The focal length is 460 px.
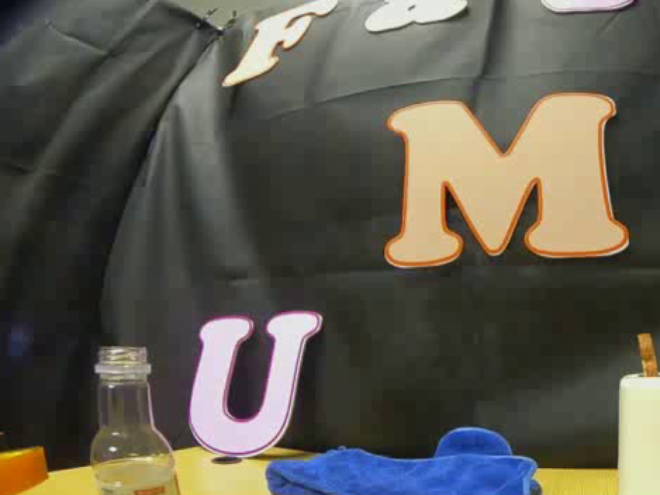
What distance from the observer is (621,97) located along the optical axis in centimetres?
59.6

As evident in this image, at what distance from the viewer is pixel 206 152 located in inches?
43.39

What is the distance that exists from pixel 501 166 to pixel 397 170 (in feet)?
0.596

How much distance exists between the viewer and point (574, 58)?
660mm

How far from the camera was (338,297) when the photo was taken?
805 mm

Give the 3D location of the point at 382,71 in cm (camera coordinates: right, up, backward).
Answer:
(6.1, 39.8, -85.6)

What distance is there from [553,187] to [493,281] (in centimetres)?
18.7

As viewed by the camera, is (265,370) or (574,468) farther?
(265,370)

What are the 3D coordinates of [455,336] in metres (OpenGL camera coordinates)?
(0.194, -0.158, -0.671)

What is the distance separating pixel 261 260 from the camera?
928mm

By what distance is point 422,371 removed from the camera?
0.695 meters

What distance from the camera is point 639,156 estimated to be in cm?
56.0

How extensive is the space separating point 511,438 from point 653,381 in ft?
1.118

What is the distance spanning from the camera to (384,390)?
72.9cm

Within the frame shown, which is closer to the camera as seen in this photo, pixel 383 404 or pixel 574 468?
pixel 574 468

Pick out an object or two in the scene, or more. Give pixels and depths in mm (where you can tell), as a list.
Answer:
- blue towel (411, 481): 458 mm
- bottle (141, 488)

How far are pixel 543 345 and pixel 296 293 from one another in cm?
47.2

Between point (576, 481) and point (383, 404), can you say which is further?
point (383, 404)
